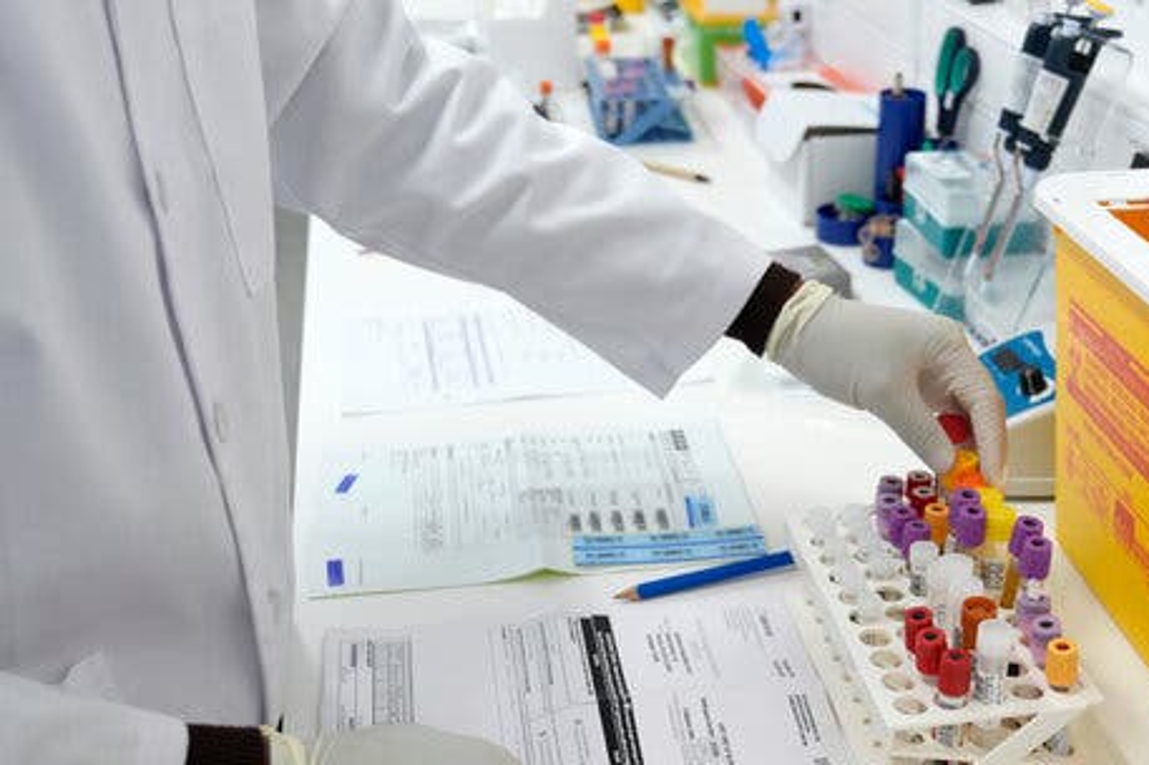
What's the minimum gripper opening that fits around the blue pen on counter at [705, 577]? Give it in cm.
0.9 cm.
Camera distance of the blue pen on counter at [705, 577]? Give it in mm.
1237 mm.
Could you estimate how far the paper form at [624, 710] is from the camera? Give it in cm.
112.7 cm.
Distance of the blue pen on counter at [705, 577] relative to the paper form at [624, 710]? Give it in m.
0.135 m.
